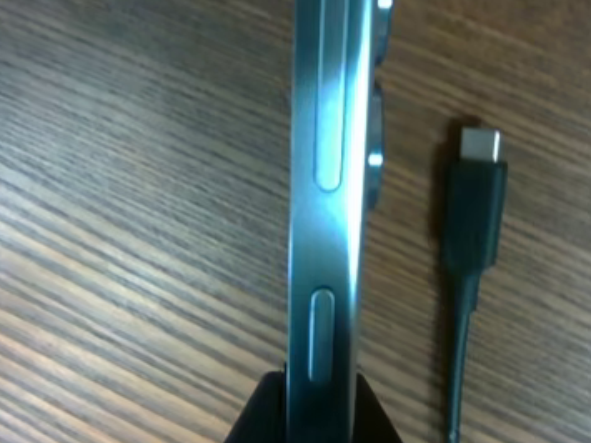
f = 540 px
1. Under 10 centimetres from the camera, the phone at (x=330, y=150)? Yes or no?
Yes.
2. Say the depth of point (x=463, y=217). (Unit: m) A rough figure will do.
Measured from the camera, point (x=463, y=217) is 0.11 metres away.
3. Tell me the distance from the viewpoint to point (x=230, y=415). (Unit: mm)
From the lens, point (x=230, y=415) is about 153 millimetres away.
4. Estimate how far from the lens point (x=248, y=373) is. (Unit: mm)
The estimated depth of point (x=248, y=373) from the camera is 147 millimetres.
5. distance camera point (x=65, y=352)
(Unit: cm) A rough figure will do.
Point (x=65, y=352) appears at a camera distance of 16 centimetres.
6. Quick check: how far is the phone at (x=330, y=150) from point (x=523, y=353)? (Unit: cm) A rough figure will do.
The straight-line distance between the phone at (x=330, y=150) and point (x=523, y=353) is 9 centimetres.
